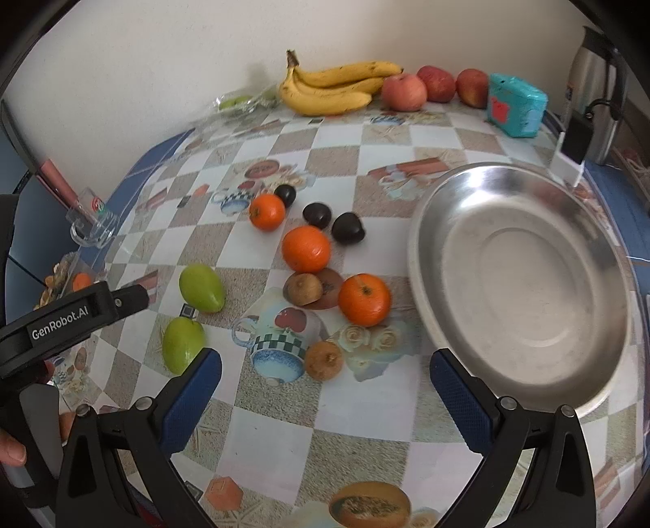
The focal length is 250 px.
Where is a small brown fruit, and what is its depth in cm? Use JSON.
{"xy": [303, 288], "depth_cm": 18.2}
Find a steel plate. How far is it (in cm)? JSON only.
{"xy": [518, 283], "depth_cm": 16.3}
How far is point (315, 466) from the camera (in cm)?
13.6
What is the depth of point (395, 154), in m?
0.264
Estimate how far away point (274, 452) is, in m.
0.146
